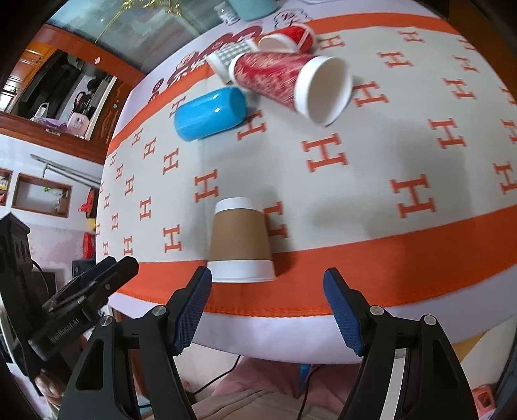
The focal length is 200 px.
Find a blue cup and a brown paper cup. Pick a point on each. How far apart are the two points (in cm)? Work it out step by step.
Blue cup: at (210, 113), depth ≈ 25.3 cm
Brown paper cup: at (240, 242), depth ≈ 19.7 cm
Difference across the image ≈ 19.0 cm
Depth difference = 25.3 - 19.7 = 5.6 cm
Total distance = sqrt(difference across the image^2 + depth difference^2) = sqrt(19.0^2 + 5.6^2) = 19.8 cm
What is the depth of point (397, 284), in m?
0.178
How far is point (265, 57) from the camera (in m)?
0.196
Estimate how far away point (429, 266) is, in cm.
16.3
